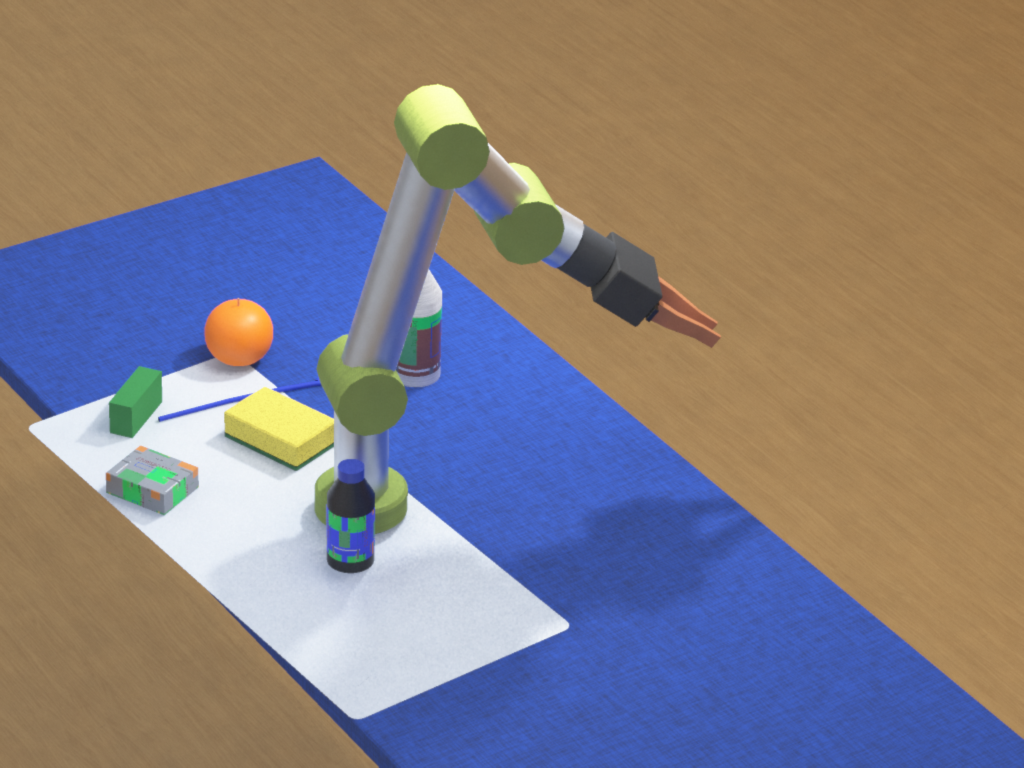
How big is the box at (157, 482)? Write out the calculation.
Physical span ≈ 9.2 cm
Edge pixels: (115, 466), (189, 494)
Apparent span = √((189 − 115)² + (494 − 466)²) = 79 px
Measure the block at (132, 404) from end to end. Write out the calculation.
Physical span ≈ 9.7 cm
Edge pixels: (110, 432), (160, 371)
Apparent span = √((160 − 110)² + (432 − 371)²) = 79 px
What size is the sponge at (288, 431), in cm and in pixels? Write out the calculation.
Physical span ≈ 12.4 cm
Edge pixels: (234, 406), (326, 450)
Apparent span = √((326 − 234)² + (450 − 406)²) = 102 px
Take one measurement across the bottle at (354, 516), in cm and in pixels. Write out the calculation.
Physical span ≈ 5.2 cm
Edge pixels: (327, 516), (374, 516)
Apparent span = 374 − 327 = 47 px
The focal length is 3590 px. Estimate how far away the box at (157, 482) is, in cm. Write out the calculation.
Distance from the camera = focal length × physical span ÷ apparent span = 3590 × 9.2 ÷ 79 = 418.1 cm
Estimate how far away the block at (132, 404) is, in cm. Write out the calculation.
Distance from the camera = focal length × physical span ÷ apparent span = 3590 × 9.7 ÷ 79 = 440.8 cm
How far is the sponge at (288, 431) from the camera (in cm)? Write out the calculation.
Distance from the camera = focal length × physical span ÷ apparent span = 3590 × 12.4 ÷ 102 = 436.4 cm
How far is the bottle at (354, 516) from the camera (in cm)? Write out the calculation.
Distance from the camera = focal length × physical span ÷ apparent span = 3590 × 5.2 ÷ 47 = 397.2 cm
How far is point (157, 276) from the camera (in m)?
4.56
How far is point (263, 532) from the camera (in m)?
4.10
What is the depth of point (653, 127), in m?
6.68
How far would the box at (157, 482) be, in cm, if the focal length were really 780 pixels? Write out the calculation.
Distance from the camera = focal length × physical span ÷ apparent span = 780 × 9.2 ÷ 79 = 90.8 cm
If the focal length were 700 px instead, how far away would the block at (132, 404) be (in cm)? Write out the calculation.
Distance from the camera = focal length × physical span ÷ apparent span = 700 × 9.7 ÷ 79 = 85.9 cm
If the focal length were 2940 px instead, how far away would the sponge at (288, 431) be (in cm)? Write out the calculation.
Distance from the camera = focal length × physical span ÷ apparent span = 2940 × 12.4 ÷ 102 = 357.4 cm
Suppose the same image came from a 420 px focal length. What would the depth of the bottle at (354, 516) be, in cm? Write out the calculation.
Distance from the camera = focal length × physical span ÷ apparent span = 420 × 5.2 ÷ 47 = 46.5 cm
